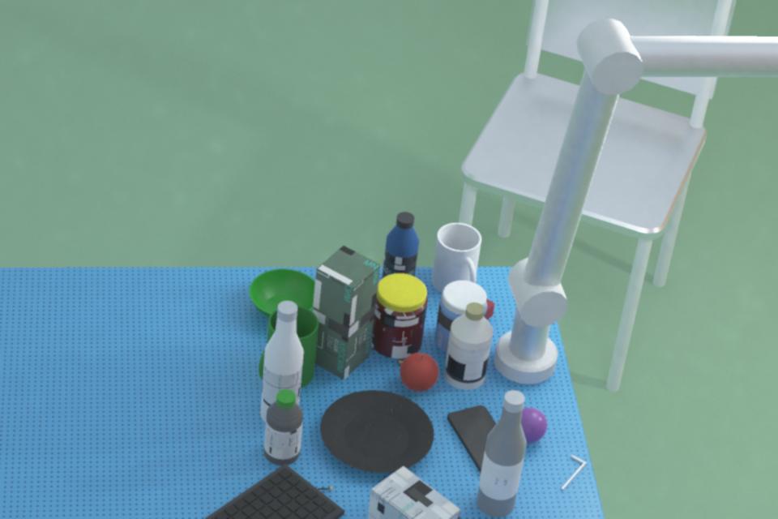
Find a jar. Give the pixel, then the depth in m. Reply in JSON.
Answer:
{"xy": [399, 315], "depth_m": 3.368}

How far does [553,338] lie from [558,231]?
1.083 ft

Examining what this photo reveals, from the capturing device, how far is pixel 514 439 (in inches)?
121.76

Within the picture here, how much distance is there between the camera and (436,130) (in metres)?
5.13

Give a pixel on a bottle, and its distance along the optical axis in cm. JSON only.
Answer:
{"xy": [503, 460], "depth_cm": 310.8}

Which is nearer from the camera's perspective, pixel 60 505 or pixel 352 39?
pixel 60 505

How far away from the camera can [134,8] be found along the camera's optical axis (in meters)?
5.41

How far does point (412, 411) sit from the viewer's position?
332.8 centimetres

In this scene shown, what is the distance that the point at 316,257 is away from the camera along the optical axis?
186.37 inches

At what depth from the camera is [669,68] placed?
3062 mm

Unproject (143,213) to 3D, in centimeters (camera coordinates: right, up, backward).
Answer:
(-56.9, 10.6, -479.5)

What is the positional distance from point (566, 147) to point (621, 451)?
135.3 cm

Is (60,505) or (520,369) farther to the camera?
(520,369)

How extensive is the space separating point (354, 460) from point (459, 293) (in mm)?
351

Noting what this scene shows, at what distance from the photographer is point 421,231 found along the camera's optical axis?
4.84 meters

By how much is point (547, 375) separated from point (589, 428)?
1005 millimetres

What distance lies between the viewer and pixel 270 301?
351.0 centimetres

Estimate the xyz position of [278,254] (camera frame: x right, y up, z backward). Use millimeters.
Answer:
(-253, 12, -4730)
